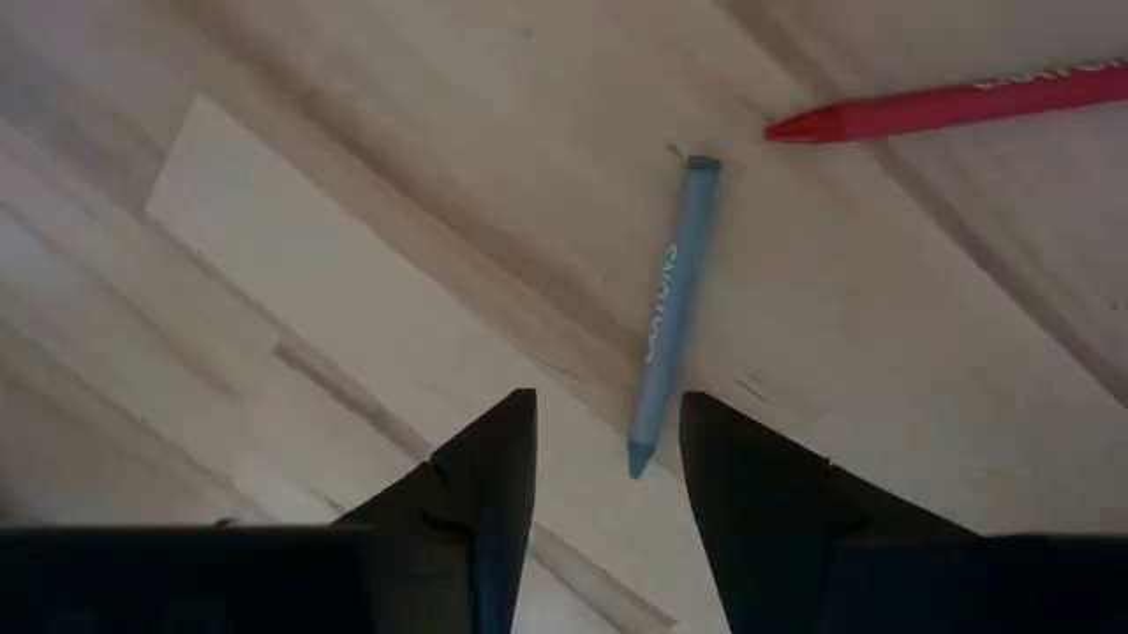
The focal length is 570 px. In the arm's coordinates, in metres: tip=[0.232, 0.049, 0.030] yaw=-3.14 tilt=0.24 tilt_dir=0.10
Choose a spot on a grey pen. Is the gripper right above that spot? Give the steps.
Grey pen: at (688, 249)
Spot straight below the gripper: (647, 334)
Error right in the image ≈ 0.009 m
Error up in the image ≈ 0.024 m
Image right, in the arm's axes = (cos(yaw), sin(yaw)) = (cos(-3.14), sin(-3.14)) = (-1.000, -0.002)
Image up, in the arm's axes = (-sin(yaw), cos(yaw)) = (0.002, -1.000)
Move = error right · image right + error up · image up = 0.009 · (-1.000, -0.002) + 0.024 · (0.002, -1.000) = (-0.009, -0.024) m
Goal = tip + move = (0.232, 0.049) + (-0.009, -0.024) = (0.223, 0.025) m
Distance to move = √((-0.009)² + (-0.024)²) = 0.026 m
Lined up (within 0.02 m)? 0.026 ≥ 0.02, so no
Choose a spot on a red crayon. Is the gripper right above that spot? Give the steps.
Red crayon: at (1086, 85)
Spot straight below the gripper: (647, 334)
Error right in the image ≈ 0.083 m
Error up in the image ≈ 0.061 m
Image right, in the arm's axes = (cos(yaw), sin(yaw)) = (cos(-3.14), sin(-3.14)) = (-1.000, -0.002)
Image up, in the arm's axes = (-sin(yaw), cos(yaw)) = (0.002, -1.000)
Move = error right · image right + error up · image up = 0.083 · (-1.000, -0.002) + 0.061 · (0.002, -1.000) = (-0.083, -0.061) m
Goal = tip + move = (0.232, 0.049) + (-0.083, -0.061) = (0.149, -0.012) m
Distance to move = √((-0.083)² + (-0.061)²) = 0.103 m
Lined up (within 0.02 m)? 0.103 ≥ 0.02, so no
